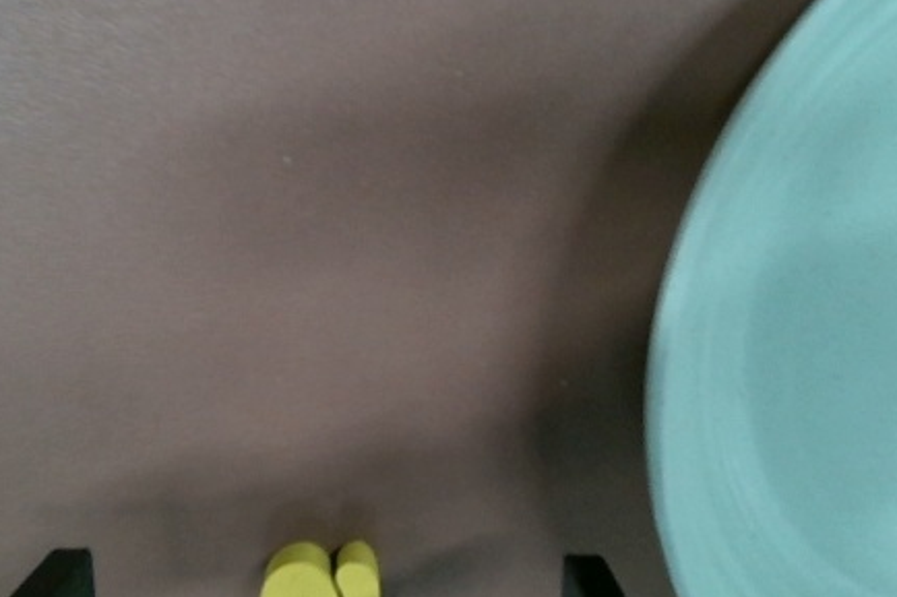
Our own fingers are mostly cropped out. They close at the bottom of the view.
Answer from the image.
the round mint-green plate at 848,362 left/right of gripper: Right.
